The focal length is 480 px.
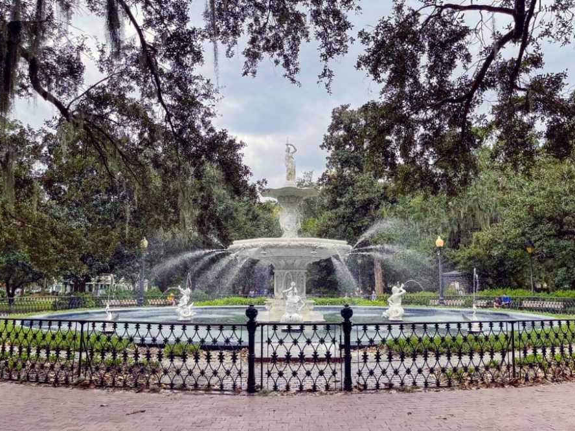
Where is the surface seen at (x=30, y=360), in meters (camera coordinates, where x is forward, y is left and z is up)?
(8.20, 4.35, -2.46)

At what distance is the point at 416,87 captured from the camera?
967 centimetres

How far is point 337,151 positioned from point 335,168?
150cm

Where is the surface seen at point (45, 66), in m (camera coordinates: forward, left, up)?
(9.05, 4.52, 2.79)

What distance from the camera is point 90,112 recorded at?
1011 cm

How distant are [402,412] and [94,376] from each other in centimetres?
487

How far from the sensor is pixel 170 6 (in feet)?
28.7

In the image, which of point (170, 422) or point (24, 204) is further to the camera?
point (24, 204)

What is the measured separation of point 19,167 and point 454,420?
12.6 meters

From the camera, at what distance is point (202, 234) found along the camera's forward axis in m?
11.2

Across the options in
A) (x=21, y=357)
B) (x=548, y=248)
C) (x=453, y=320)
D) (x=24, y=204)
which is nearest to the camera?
(x=21, y=357)

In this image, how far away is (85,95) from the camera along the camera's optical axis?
992 centimetres

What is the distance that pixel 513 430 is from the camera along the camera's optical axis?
512cm

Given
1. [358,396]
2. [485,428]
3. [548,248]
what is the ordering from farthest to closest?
[548,248] → [358,396] → [485,428]

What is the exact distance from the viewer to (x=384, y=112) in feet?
32.0

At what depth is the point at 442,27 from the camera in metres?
9.15

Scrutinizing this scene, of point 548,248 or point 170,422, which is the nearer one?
point 170,422

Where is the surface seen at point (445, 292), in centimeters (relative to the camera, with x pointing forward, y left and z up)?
(3778, -1260, -616)

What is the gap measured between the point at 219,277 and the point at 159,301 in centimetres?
1897

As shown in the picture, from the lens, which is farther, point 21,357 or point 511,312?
point 511,312

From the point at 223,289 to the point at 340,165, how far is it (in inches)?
675

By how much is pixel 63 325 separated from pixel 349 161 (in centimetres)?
2788

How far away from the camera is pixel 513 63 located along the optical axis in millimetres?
9028
